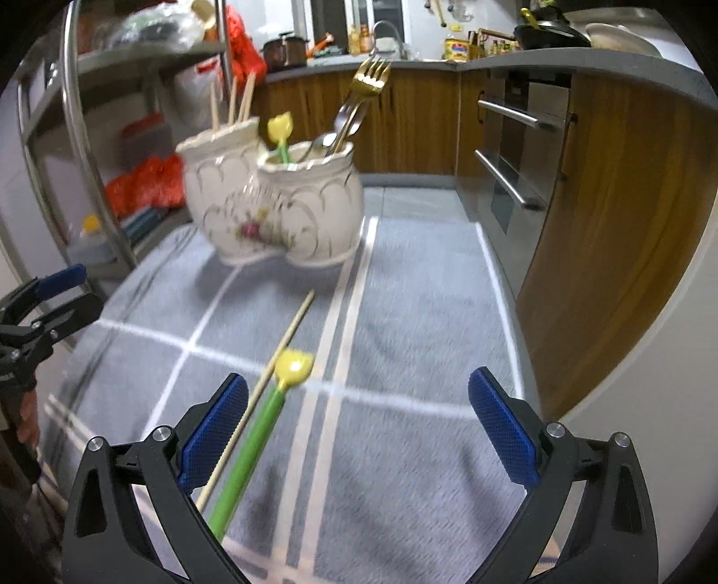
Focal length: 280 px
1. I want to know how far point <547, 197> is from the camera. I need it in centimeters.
approximately 49.5cm
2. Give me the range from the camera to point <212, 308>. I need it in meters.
approximately 0.220m
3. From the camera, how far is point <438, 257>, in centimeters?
approximately 24.7cm
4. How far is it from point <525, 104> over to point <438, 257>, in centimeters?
approximately 65.0cm
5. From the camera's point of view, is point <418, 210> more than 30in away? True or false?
true
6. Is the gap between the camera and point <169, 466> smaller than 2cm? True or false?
false
